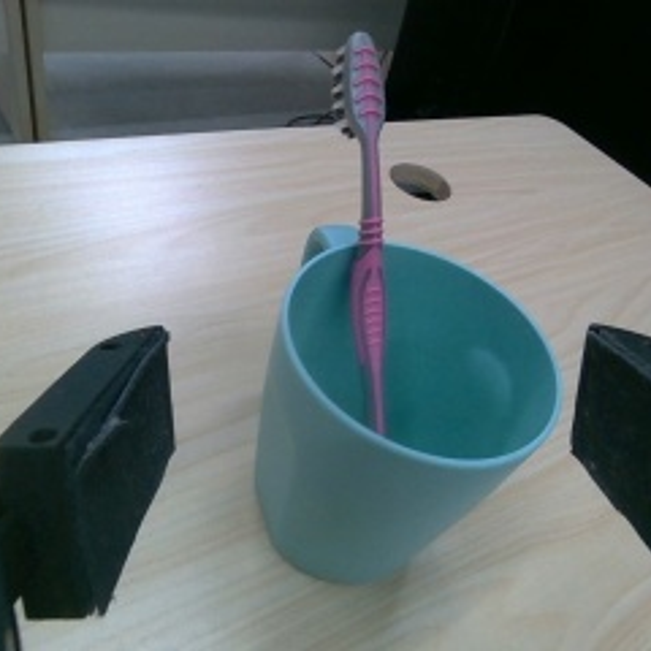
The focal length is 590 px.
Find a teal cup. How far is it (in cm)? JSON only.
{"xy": [362, 492], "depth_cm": 16.2}
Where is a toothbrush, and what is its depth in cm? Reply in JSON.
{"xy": [359, 88], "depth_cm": 18.0}
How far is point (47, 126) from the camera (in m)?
1.445
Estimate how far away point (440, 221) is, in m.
0.411
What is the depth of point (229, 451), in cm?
24.7
